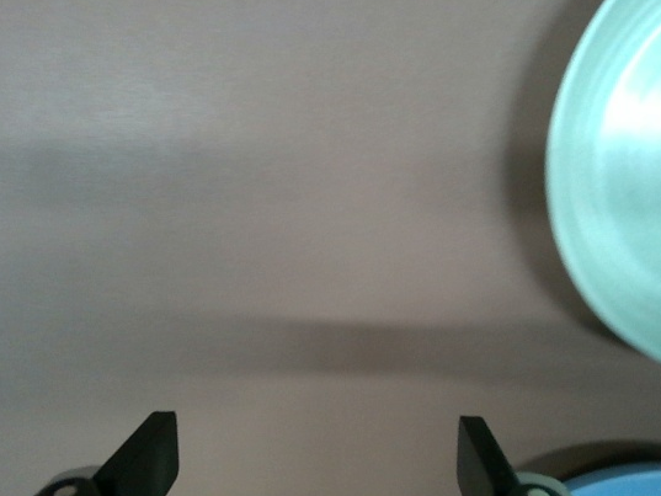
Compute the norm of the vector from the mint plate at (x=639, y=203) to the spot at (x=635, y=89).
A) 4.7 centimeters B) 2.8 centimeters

A) 4.7 centimeters

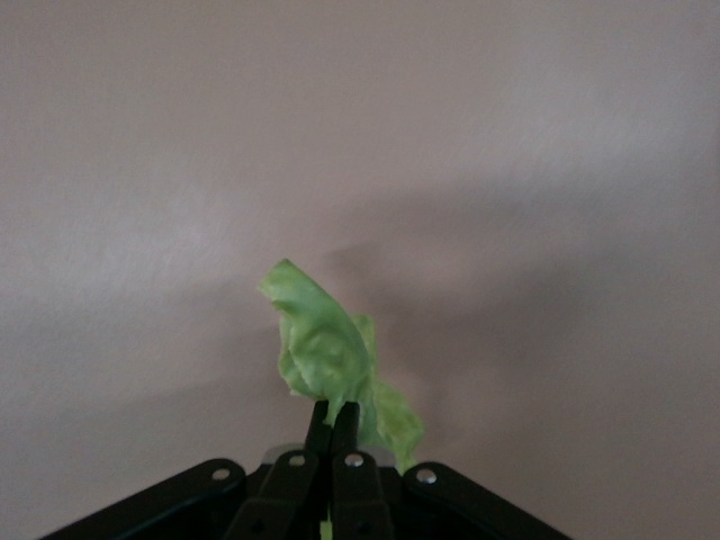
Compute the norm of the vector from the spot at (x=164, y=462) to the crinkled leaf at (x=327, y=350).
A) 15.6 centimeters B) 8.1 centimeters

A) 15.6 centimeters

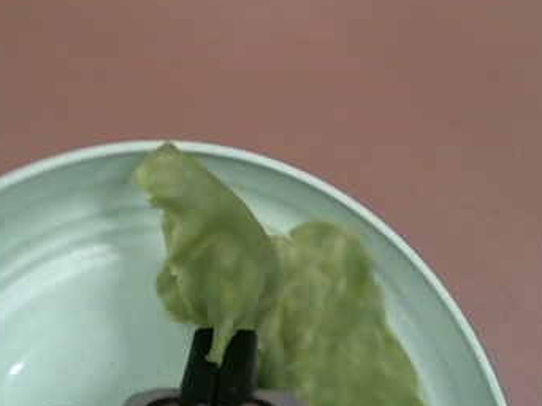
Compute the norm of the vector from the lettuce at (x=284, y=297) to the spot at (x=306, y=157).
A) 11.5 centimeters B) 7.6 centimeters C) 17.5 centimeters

B) 7.6 centimeters

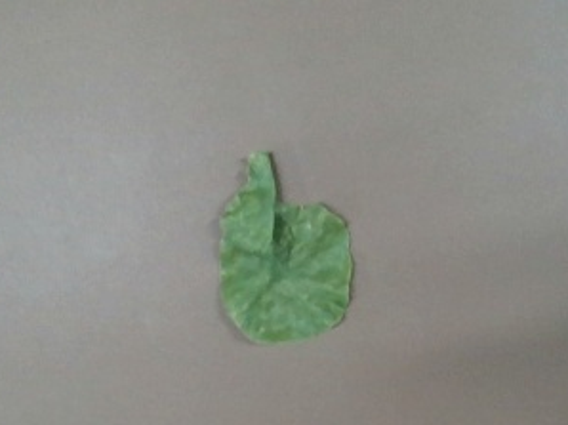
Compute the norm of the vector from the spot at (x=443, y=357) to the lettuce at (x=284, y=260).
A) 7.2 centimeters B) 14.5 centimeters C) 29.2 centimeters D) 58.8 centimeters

B) 14.5 centimeters

